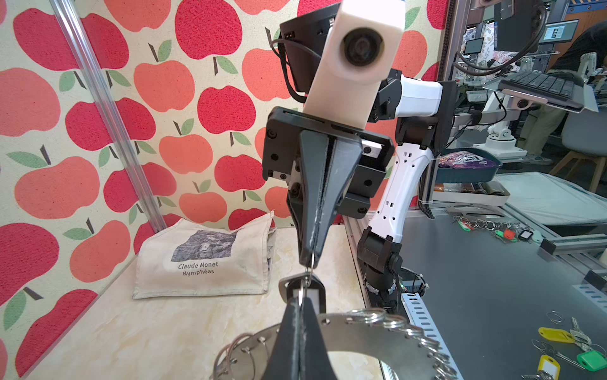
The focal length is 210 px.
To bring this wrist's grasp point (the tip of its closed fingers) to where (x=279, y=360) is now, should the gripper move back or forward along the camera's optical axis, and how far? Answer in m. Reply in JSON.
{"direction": "back", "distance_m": 0.033}

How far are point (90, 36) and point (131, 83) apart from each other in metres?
0.14

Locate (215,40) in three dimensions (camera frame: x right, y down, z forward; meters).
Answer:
(-0.235, -0.381, 0.595)

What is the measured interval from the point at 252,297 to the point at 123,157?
62.8 centimetres

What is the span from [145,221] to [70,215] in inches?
9.76

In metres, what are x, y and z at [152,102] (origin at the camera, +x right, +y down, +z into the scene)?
(-0.465, -0.247, 0.676)

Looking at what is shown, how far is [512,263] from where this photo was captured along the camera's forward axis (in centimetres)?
54.4

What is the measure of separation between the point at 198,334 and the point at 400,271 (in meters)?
0.50

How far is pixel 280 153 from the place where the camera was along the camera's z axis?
17.4cm

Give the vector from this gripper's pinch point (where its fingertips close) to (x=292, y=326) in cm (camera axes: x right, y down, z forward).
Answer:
(-0.1, -0.5, -2.0)

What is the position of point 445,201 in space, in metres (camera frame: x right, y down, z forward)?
(0.549, 0.055, 0.792)

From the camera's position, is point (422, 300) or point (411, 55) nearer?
point (422, 300)

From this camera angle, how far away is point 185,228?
0.72 meters

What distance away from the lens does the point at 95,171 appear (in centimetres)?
64.3

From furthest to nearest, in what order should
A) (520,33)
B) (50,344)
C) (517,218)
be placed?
(517,218)
(50,344)
(520,33)

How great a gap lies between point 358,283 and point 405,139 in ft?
1.13

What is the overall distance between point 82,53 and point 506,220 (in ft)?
4.48

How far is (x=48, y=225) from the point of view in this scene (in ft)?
1.72

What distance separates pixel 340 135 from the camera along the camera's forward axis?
154 millimetres

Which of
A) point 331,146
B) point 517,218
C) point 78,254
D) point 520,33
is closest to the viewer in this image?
point 331,146

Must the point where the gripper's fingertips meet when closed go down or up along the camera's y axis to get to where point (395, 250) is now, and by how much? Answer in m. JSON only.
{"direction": "down", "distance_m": 0.076}

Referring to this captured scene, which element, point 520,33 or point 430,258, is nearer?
point 520,33

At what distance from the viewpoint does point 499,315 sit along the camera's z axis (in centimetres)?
44.0

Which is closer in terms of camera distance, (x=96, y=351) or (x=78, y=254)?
(x=96, y=351)

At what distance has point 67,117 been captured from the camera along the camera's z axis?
580mm

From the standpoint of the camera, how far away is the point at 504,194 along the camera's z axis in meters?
0.74

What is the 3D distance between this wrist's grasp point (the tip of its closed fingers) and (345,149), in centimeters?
9.8
